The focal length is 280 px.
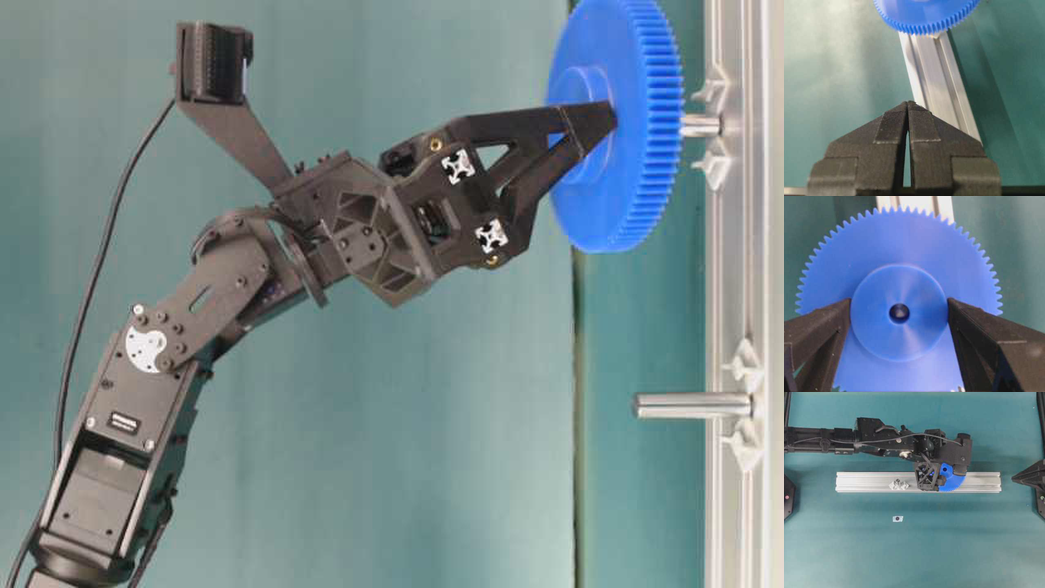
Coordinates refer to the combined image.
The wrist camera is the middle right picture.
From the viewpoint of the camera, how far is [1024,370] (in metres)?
0.086

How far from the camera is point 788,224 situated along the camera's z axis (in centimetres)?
26.1

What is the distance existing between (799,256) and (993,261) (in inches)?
6.94

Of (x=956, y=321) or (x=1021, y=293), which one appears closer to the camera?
(x=956, y=321)

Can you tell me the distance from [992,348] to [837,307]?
8.3 centimetres

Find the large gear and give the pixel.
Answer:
(902,248)

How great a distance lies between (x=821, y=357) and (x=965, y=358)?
0.069m

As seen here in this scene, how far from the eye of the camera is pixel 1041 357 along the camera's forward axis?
0.090 meters

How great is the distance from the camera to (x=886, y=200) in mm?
220

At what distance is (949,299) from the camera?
16.1 cm

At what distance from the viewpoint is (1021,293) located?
244mm

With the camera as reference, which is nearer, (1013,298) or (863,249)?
(863,249)

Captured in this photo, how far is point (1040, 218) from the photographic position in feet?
0.776

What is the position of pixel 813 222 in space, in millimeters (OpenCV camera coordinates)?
(-93, -66, 259)

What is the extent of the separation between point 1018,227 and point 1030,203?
2.2 centimetres

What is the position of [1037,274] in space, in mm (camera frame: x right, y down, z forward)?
(103, -16, 241)

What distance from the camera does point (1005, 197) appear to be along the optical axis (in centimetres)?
23.8

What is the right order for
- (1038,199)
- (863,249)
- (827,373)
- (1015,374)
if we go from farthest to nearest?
(1038,199)
(863,249)
(827,373)
(1015,374)
